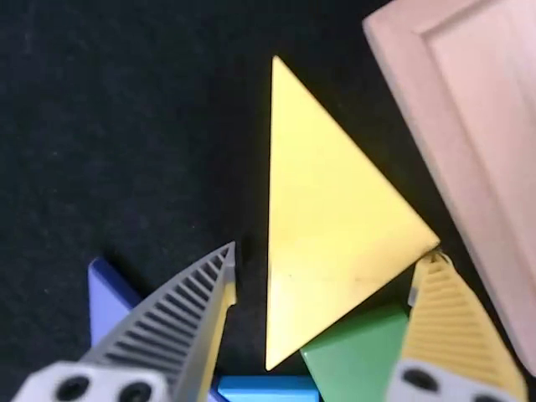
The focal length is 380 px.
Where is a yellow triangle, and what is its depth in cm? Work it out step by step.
Location: (345, 232)
Endpoints: (270, 213), (418, 216)
Size in the image = √((418 − 270)² + (216 − 213)²) = 148 px
Physical size ≈ 4.2 cm
Depth = focal length × physical size / size in the image = 380 × 4.2 / 148 = 10.8 cm
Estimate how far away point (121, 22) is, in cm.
10.4
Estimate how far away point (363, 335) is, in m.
0.110
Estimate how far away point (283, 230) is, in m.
0.114
